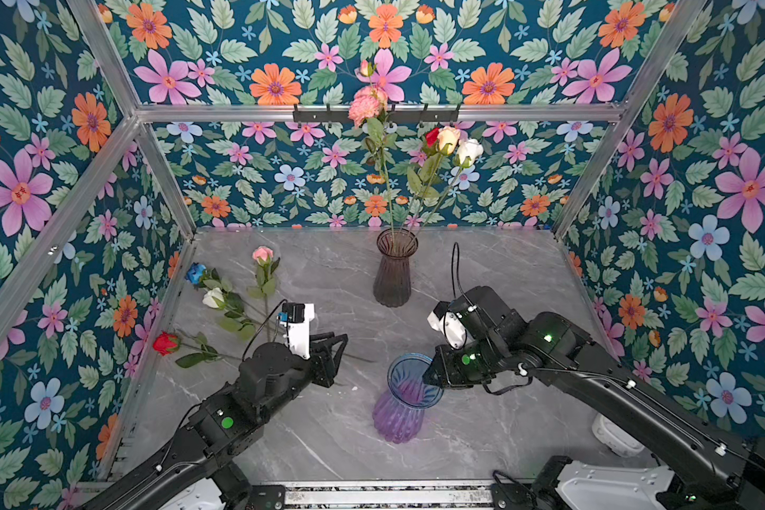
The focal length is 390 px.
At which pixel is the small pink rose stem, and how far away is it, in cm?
(265, 287), 106.6 cm
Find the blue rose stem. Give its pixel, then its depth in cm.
(197, 274), 105.8 cm
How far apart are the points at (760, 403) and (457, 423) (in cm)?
51.7
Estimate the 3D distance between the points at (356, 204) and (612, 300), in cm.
75.1
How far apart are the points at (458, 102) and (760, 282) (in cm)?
67.5
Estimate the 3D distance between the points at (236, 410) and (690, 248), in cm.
91.9
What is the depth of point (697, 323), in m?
0.779
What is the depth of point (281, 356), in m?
0.547
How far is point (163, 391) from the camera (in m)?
0.907
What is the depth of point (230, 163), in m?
1.076
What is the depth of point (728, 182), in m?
0.708
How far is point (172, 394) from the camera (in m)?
0.898
